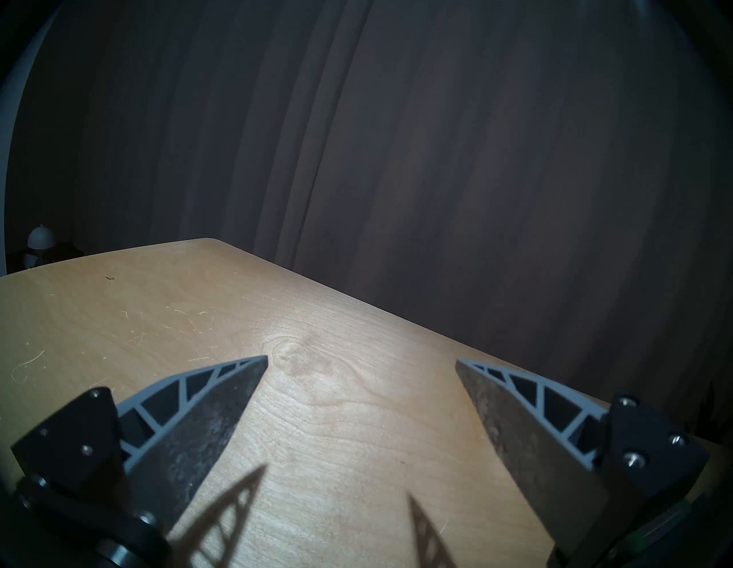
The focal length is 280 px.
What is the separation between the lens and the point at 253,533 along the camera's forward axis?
4.35 inches

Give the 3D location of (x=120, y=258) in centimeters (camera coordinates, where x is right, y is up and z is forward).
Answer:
(-28.7, 2.9, 29.4)

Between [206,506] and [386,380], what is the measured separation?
173mm

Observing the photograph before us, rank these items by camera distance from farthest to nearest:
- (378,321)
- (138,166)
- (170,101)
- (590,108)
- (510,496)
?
(138,166)
(170,101)
(590,108)
(378,321)
(510,496)

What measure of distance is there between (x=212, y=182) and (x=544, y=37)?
4.181 feet

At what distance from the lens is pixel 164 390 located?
2.80 inches

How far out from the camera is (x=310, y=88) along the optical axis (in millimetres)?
865

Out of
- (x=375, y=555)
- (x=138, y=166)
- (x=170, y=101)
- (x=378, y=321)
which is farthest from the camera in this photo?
(x=138, y=166)

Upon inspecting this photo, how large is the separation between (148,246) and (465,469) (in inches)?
17.27

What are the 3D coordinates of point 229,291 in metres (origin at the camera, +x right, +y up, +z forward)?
(-0.152, -0.010, 0.312)

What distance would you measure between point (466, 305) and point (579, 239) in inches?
15.52

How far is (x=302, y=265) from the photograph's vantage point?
101.1 centimetres

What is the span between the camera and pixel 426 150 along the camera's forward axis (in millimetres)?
819

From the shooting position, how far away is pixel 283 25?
2.800 feet

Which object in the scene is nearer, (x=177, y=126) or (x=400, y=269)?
(x=400, y=269)

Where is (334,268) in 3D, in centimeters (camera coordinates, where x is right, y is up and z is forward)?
(-9.9, 5.2, 99.9)

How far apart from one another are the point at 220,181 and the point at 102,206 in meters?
0.986

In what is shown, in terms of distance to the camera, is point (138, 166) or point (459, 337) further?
point (138, 166)

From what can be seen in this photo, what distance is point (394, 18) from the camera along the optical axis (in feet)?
2.493

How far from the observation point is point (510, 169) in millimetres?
788

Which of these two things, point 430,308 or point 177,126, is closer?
point 430,308

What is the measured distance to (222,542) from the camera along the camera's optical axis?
101 mm

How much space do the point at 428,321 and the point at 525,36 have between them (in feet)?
3.201
